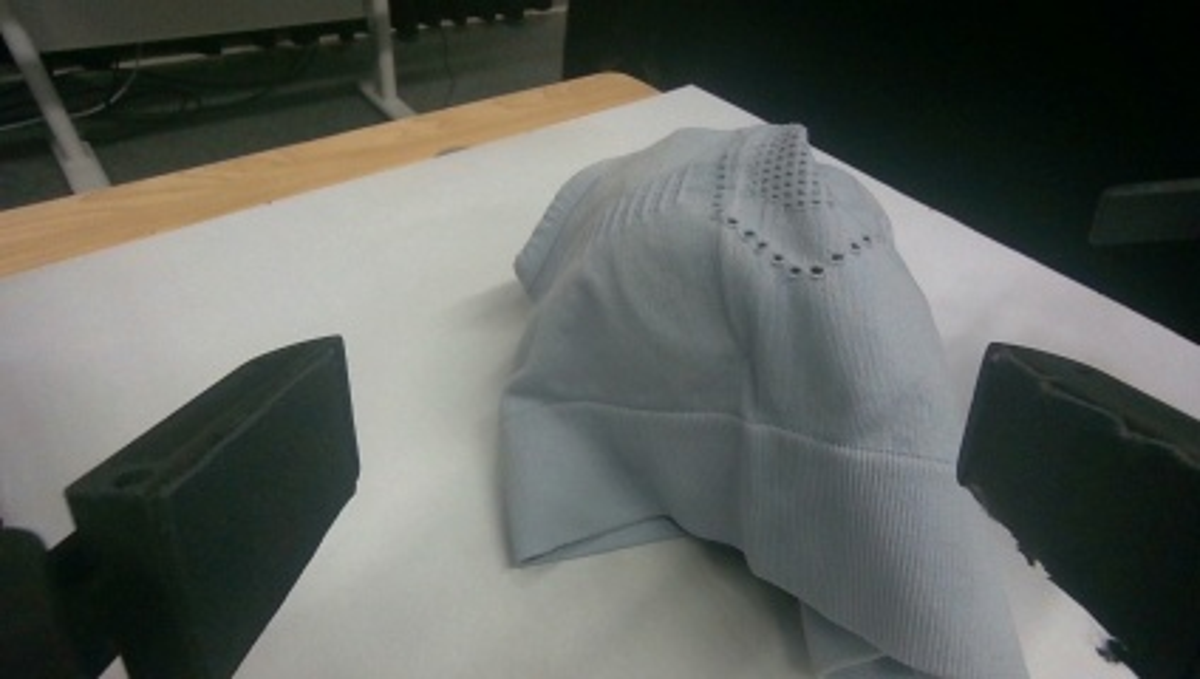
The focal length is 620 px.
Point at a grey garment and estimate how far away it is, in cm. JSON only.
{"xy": [725, 408], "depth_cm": 21.1}
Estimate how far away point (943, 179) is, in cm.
76.3
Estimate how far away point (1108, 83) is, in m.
0.599
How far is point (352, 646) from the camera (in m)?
0.205
